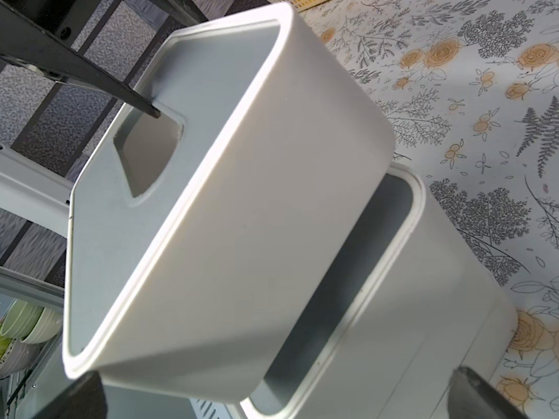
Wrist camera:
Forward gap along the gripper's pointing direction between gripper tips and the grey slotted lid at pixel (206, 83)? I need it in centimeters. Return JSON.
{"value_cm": 7.1}
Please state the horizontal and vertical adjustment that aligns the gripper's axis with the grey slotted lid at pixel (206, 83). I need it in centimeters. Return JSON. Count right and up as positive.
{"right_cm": -2.6, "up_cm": 6.3}
